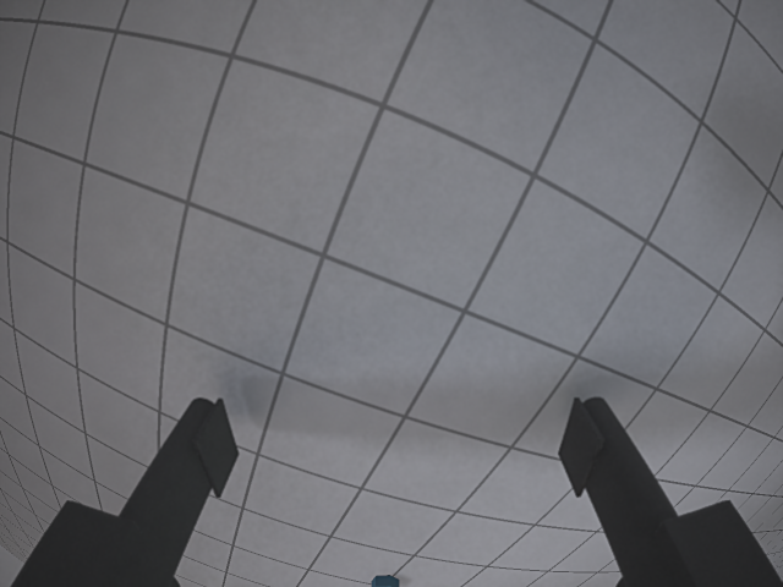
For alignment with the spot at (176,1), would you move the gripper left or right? For the spot at (176,1), it's left.
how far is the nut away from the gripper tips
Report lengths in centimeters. Distance is 11.6 cm.
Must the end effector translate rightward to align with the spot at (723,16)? yep
